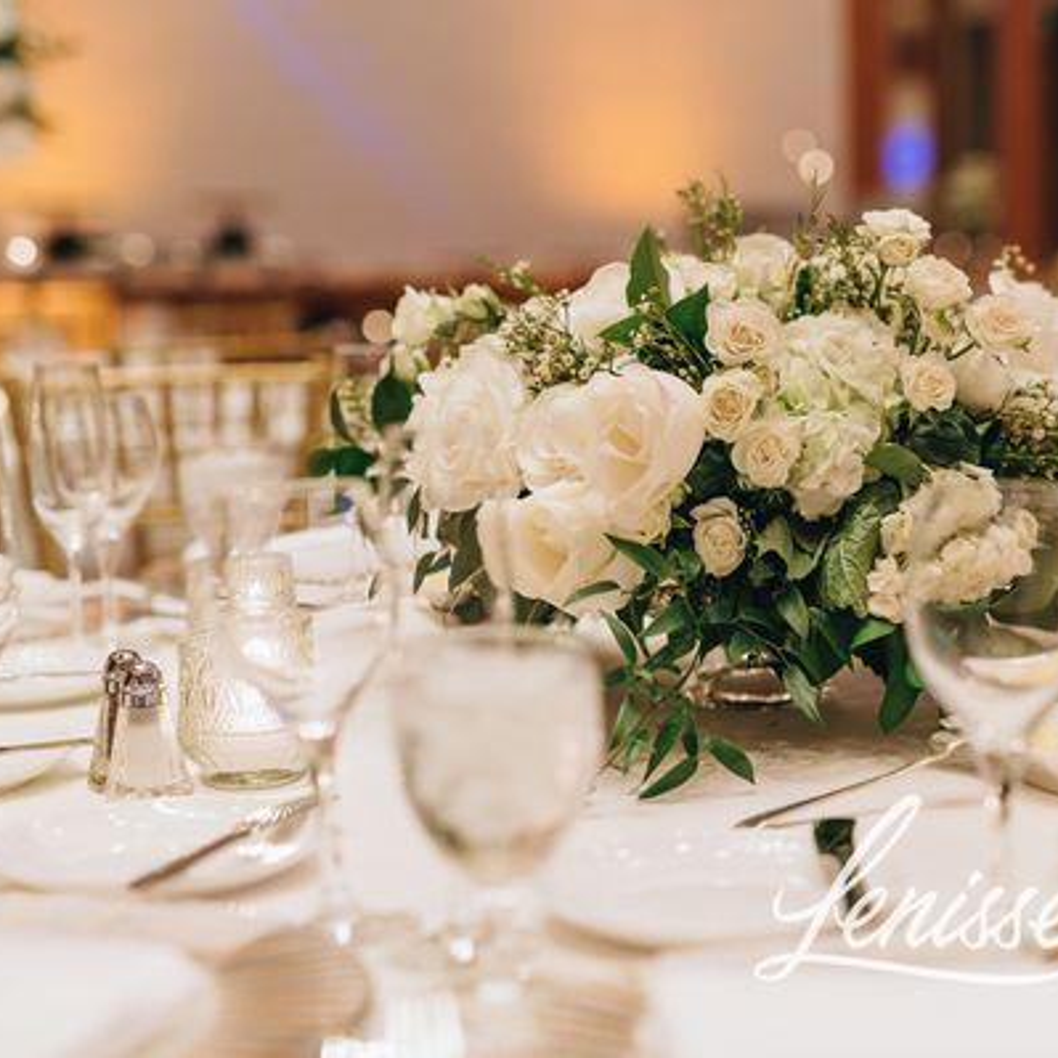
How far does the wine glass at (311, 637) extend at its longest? close to 0.2 m
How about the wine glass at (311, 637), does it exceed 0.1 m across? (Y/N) N.
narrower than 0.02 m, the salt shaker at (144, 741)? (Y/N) N.
